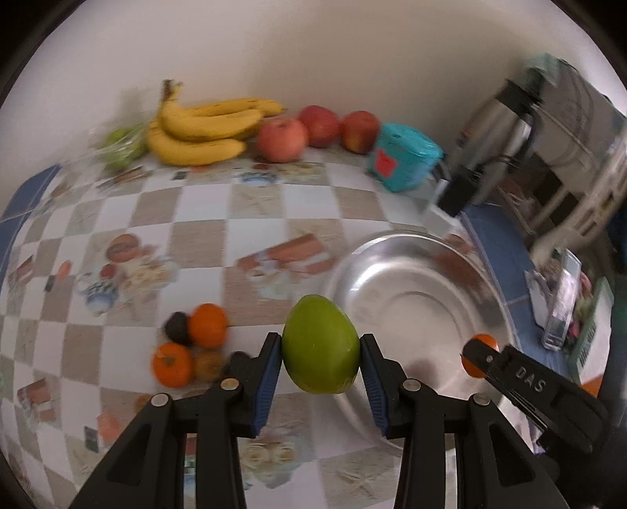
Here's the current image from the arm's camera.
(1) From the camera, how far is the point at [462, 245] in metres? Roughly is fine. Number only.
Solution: 0.31
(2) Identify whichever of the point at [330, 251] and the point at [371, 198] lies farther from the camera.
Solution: point at [371, 198]
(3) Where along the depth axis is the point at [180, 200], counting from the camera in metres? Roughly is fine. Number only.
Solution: 0.25
